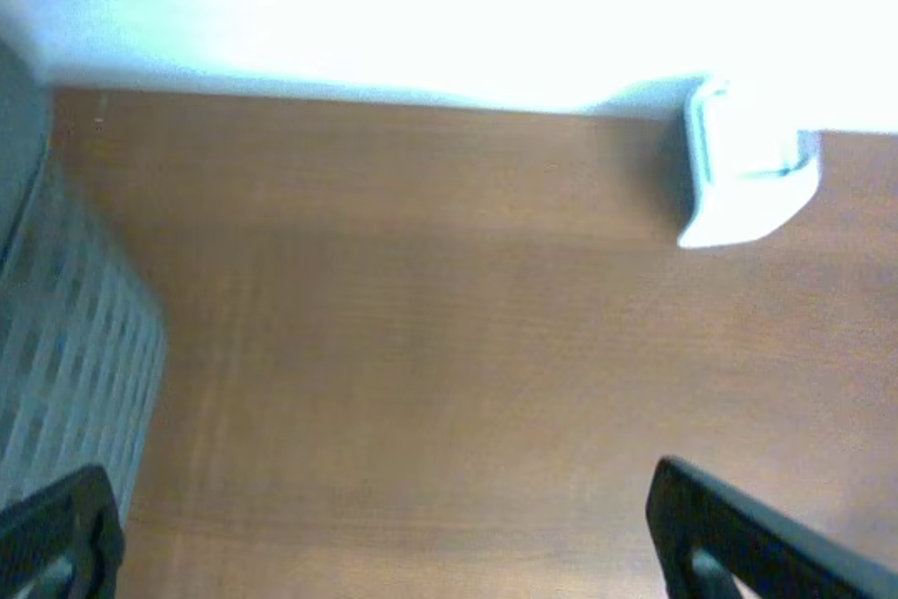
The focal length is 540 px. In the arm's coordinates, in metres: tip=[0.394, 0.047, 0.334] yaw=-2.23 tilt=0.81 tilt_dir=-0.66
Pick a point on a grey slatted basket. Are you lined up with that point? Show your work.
Grey slatted basket: pixel (2, 383)
Spot straight below the gripper: (382, 497)
Error right in the picture ≈ -0.163 m
Error up in the picture ≈ 0.043 m
Picture right, in the arm's axes = (cos(yaw), sin(yaw)) = (cos(-2.23), sin(-2.23)) = (-0.612, -0.790)
Picture up, in the arm's axes = (-sin(yaw), cos(yaw)) = (0.790, -0.612)
Move = error right × picture right + error up × picture up = -0.163 × (-0.612, -0.790) + 0.043 × (0.790, -0.612) = (0.134, 0.102) m
Target = tip + move = (0.394, 0.047) + (0.134, 0.102) = (0.528, 0.149) m
Length of the move = √(0.134² + 0.102²) = 0.168 m
Lined up (within 0.02 m)? 0.168 ≥ 0.02, so no
